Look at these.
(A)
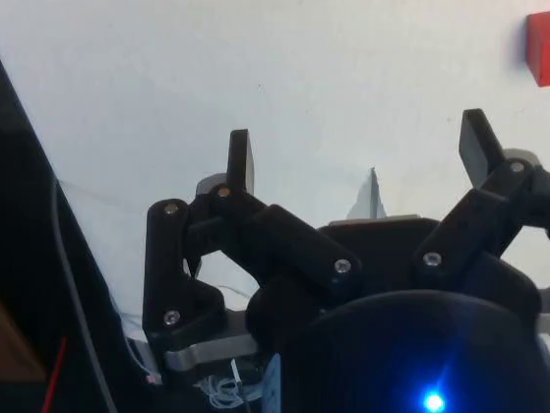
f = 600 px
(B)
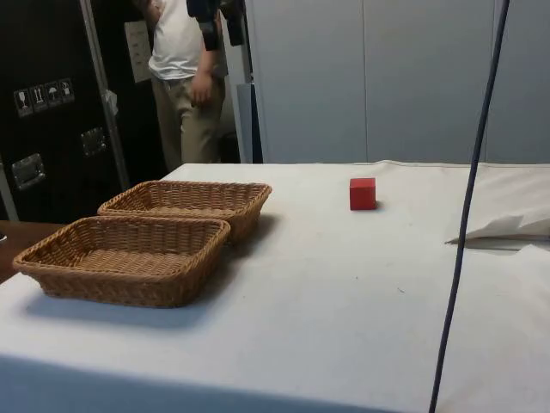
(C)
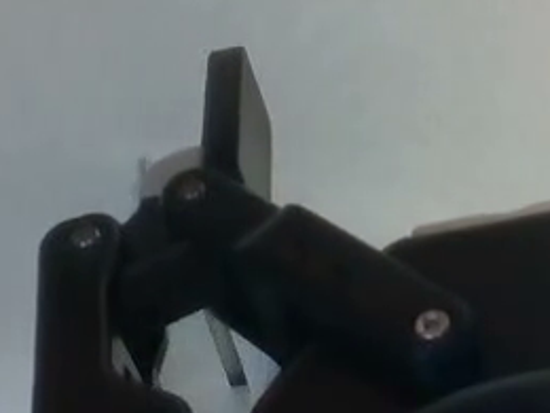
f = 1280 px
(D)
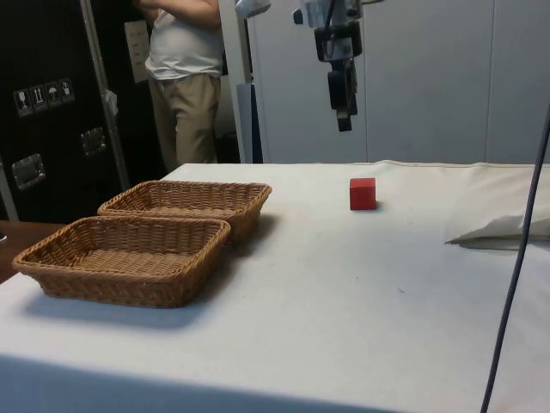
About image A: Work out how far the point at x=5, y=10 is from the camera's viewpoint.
57.2 cm

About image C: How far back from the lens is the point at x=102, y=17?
45.4 cm

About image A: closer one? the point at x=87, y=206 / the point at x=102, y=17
the point at x=102, y=17

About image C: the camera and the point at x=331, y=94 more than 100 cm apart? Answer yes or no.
no

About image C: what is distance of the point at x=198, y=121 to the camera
49.0 cm

